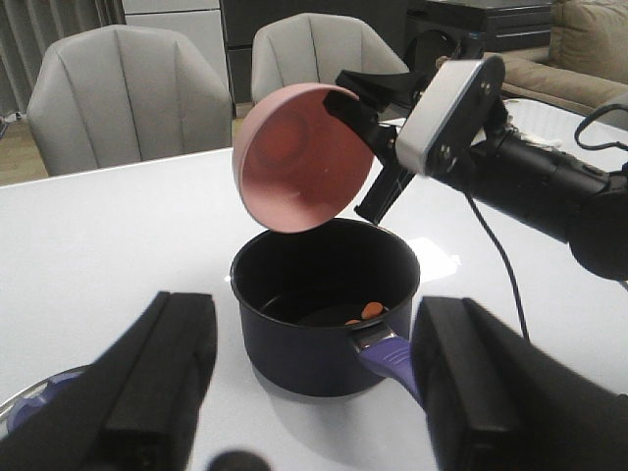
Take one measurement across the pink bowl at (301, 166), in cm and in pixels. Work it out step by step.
Physical size ≈ 12.4 cm
Opposite edges: (283, 88), (319, 225)
Size in pixels = sqrt((319 - 283)^2 + (225 - 88)^2) = 142 px
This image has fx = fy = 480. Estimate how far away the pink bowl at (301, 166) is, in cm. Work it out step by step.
Distance from the camera = focal length * physical size / size in pixels = 480 * 12.4 / 142 = 41.9 cm
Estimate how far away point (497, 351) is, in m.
0.088
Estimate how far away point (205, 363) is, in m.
0.103
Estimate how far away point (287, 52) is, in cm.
127.7
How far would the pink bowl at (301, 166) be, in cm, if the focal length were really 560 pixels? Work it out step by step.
Distance from the camera = focal length * physical size / size in pixels = 560 * 12.4 / 142 = 48.9 cm
